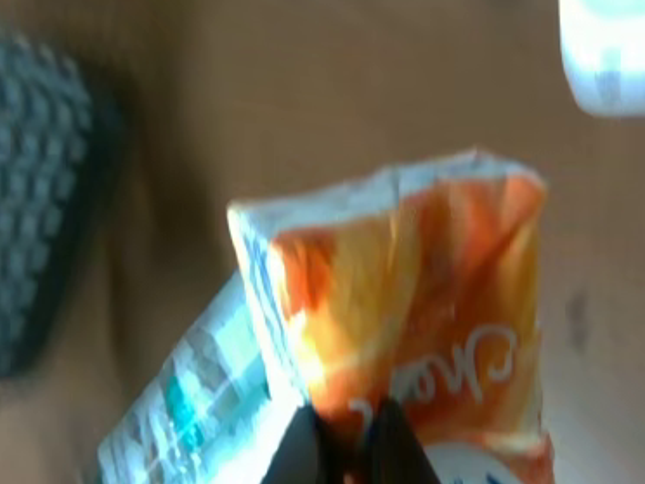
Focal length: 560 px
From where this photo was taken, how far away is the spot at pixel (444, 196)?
I'd estimate 9.3 centimetres.
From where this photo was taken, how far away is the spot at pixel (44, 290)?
I'd estimate 54.1 centimetres.
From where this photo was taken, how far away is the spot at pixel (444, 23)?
I'd estimate 35.2 centimetres.
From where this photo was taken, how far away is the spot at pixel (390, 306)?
I'd estimate 8.6 centimetres.
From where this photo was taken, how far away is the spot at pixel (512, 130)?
I'd estimate 31.8 centimetres.
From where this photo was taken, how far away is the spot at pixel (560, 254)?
I'd estimate 29.4 centimetres.
